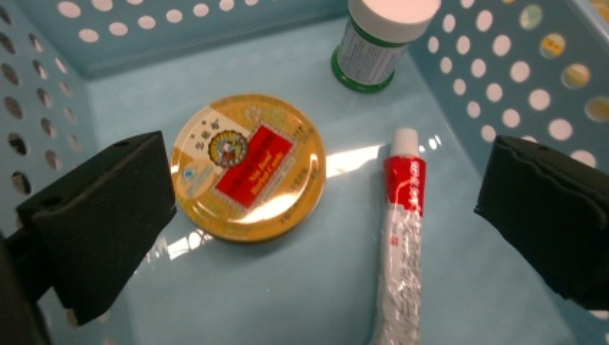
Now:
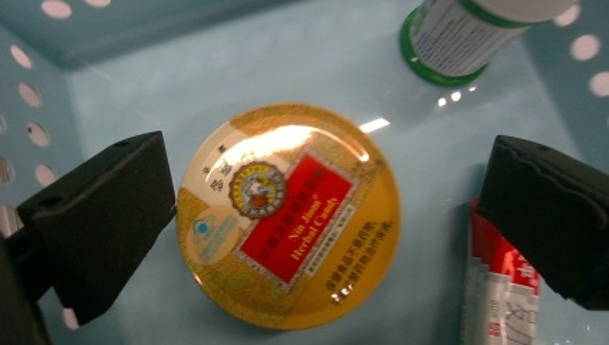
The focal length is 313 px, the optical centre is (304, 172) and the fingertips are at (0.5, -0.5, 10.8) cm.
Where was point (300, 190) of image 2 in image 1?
[257, 148]
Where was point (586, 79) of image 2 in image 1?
[451, 85]
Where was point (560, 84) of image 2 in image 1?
[439, 90]
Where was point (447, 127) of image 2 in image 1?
[366, 119]
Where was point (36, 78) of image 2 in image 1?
[69, 81]
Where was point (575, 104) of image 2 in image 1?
[449, 103]
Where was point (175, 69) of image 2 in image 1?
[170, 80]
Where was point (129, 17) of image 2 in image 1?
[138, 45]
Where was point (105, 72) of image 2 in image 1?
[117, 82]
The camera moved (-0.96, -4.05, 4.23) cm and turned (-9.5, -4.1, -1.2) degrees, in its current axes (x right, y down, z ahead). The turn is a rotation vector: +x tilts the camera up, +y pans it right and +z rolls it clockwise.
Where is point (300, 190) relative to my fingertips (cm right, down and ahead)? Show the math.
Match in image 1: (257, 148)
Lens distortion: small
Without the rotation = (257, 148) rotated by (9.5, 4.1, 1.2) degrees = (280, 94)
Parallax in y = 94 − 190 = -96 px
Pixels from centre = 94 − 172 = -78 px
Depth = (focal length × move down − pixels from centre × move ahead) ÷ parallax = (313 × (-4.05) − (-78) × 4.23) ÷ (-96) = (-1267.65 − (-329.94)) ÷ (-96) = -937.71 ÷ (-96) = 9.8 cm
Right of the camera = (x − centre x) × depth ÷ focal length = (300 − 304) × 9.8 ÷ 313 = -0.1 cm
Down from the camera = (y − centre y) × depth ÷ focal length = (190 − 172) × 9.8 ÷ 313 = 0.6 cm
Offset = (right, down, depth) − fingertips = (-0.1, 0.6, 9.8) − (0.5, -0.5, 10.8) = (-0.6, 1.1, -1.0) cm
Between the fingers? yes
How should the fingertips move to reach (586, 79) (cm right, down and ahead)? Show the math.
Match in image 1: (451, 85)
Lens distortion: small
Without the rotation = (451, 85) rotated by (9.5, 4.1, 1.2) degrees = (493, 25)
Parallax in x = 493 − 586 = -93 px
Pixels from centre = 493 − 304 = 189 px
Depth = (focal length × move right − pixels from centre × move ahead) ÷ parallax = (313 × (-0.96) − 189 × 4.23) ÷ (-93) = (-300.48 − 799.47) ÷ (-93) = -1099.95 ÷ (-93) = 11.8 cm
Right of the camera ≈ 10.8 cm
Down from the camera ≈ -3.5 cm
Offset = (right, down, depth) − fingertips = (10.8, -3.5, 11.8) − (0.5, -0.5, 10.8) = (10.3, -3.0, 1.0) cm
Between the fingers? no
